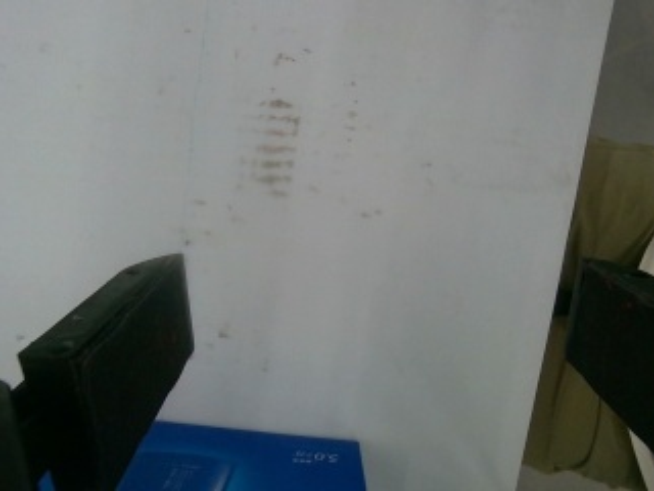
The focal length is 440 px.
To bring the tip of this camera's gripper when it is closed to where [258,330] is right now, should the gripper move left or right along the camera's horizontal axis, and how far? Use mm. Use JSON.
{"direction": "left", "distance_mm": 65}

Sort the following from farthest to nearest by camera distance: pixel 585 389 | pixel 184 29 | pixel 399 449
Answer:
pixel 585 389 → pixel 399 449 → pixel 184 29

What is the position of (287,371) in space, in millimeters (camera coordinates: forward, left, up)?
(349, 31, -99)

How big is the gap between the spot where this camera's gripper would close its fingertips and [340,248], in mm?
232

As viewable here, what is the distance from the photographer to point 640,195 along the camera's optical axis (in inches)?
17.64

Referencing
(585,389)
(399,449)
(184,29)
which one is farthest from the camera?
(585,389)

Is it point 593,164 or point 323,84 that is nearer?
point 323,84

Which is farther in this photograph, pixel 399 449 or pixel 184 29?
pixel 399 449

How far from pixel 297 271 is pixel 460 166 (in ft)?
0.494

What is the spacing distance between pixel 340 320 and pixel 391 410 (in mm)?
85

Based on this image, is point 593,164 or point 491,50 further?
point 593,164

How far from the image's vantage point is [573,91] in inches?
13.40

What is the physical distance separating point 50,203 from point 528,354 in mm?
390

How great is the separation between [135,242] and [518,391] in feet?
1.065

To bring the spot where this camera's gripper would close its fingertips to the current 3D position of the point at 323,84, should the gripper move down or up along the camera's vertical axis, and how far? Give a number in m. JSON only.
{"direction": "up", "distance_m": 0.128}

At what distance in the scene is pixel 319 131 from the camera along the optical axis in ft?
1.105

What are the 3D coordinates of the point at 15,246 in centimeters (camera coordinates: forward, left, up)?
(33.5, 23.6, -0.1)

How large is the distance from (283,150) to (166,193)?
3.70 inches

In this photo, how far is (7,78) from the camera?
1.065 ft

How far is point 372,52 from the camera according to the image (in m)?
0.334

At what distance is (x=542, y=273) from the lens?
351mm

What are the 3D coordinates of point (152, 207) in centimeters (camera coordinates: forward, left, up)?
(33.6, 13.2, 2.9)

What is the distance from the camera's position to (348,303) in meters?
0.347

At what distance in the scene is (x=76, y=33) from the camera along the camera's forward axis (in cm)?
32.4

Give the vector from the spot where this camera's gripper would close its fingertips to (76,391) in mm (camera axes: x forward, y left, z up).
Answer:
(-52, 46, -13)

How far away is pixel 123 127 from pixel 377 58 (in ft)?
0.647

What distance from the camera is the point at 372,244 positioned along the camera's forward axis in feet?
1.130
